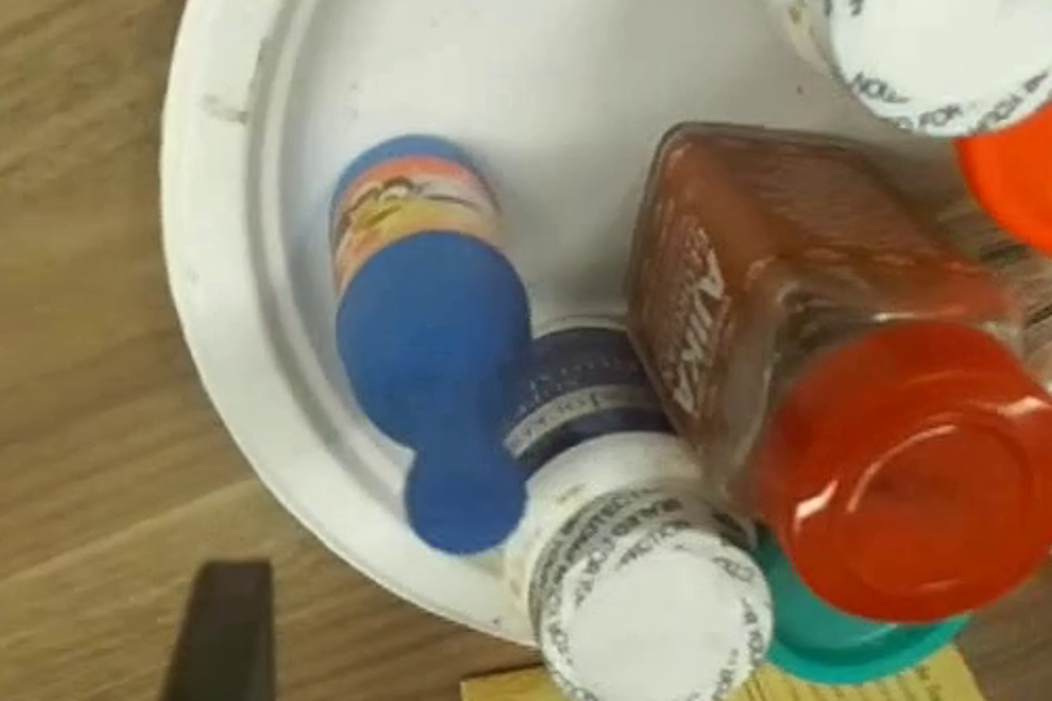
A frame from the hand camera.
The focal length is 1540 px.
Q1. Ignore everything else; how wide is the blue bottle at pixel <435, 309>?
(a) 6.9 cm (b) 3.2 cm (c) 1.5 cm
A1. b

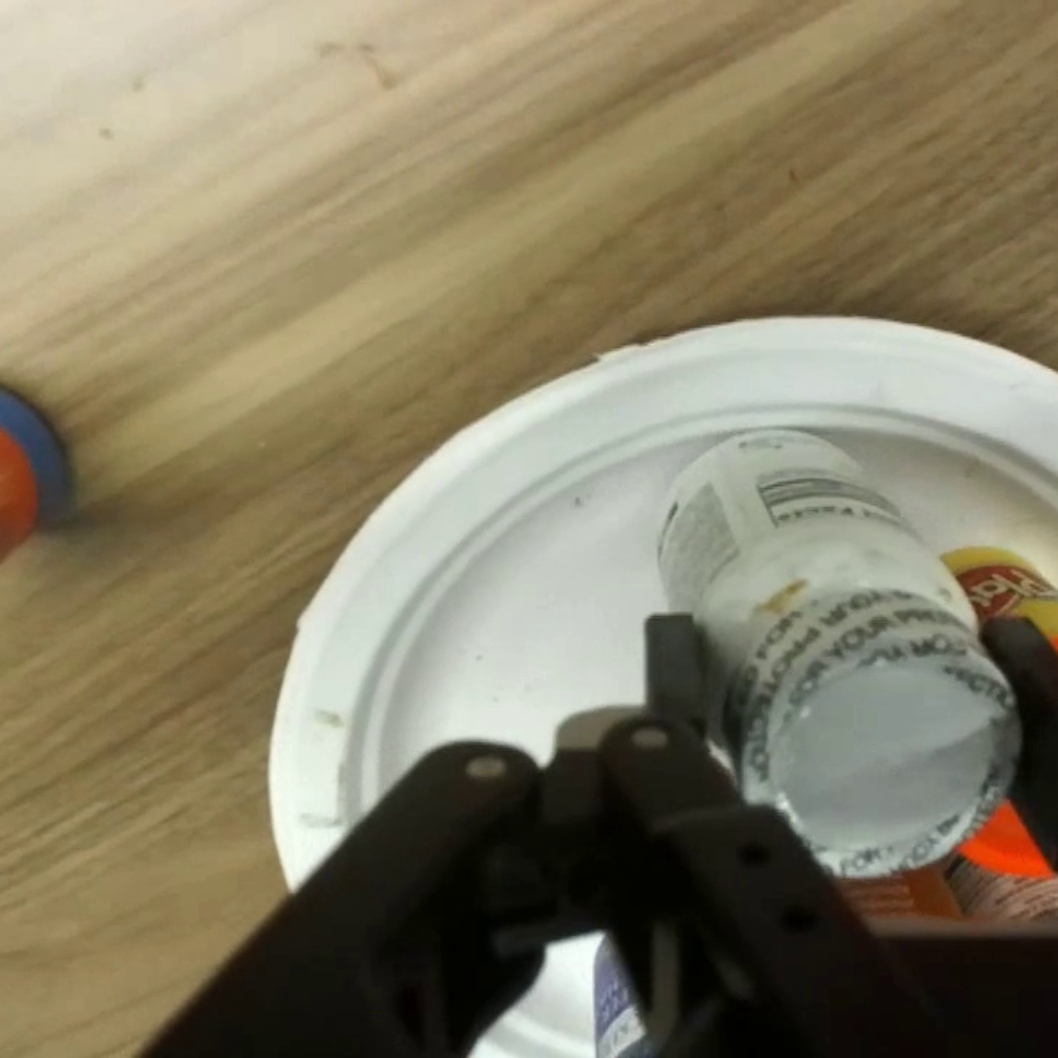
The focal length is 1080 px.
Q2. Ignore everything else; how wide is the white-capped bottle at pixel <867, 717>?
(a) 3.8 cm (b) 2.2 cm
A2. a

